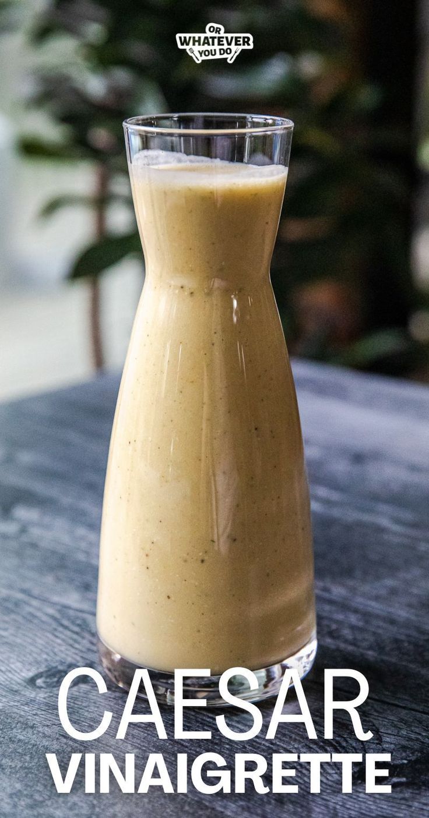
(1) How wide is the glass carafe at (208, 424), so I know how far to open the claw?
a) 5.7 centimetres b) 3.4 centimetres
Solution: a)
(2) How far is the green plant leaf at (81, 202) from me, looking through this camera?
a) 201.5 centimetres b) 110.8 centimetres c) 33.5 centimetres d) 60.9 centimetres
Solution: b)
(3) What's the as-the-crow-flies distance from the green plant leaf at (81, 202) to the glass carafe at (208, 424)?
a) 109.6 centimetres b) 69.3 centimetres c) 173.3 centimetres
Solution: b)
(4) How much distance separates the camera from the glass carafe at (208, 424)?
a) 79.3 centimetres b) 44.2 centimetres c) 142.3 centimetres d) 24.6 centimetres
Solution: b)
